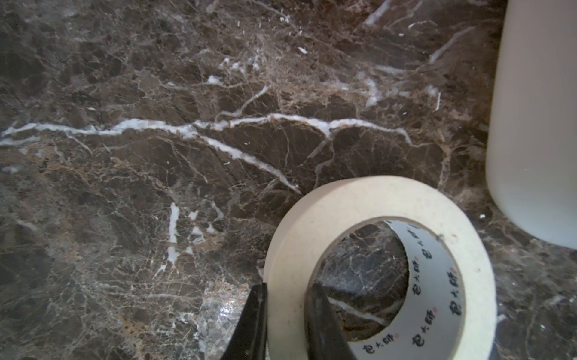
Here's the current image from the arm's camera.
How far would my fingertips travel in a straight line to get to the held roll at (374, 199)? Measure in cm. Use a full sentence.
The gap from the gripper tips to the held roll at (374, 199) is around 5.8 centimeters.

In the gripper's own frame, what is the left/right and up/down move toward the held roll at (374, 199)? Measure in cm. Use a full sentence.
Aligning the claw with the held roll at (374, 199) in gripper coordinates takes 4.1 centimeters to the right and 3.8 centimeters up.

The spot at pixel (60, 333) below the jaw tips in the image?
Yes.

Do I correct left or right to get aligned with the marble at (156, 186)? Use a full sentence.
With respect to the fingers, the marble at (156, 186) is located on the left.

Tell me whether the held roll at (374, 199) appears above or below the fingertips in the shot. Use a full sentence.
In the shot, the held roll at (374, 199) is above the fingertips.

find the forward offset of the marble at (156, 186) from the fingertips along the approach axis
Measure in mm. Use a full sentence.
Projected onto the approach axis, the distance from the fingertips to the marble at (156, 186) comes to 67 millimeters.

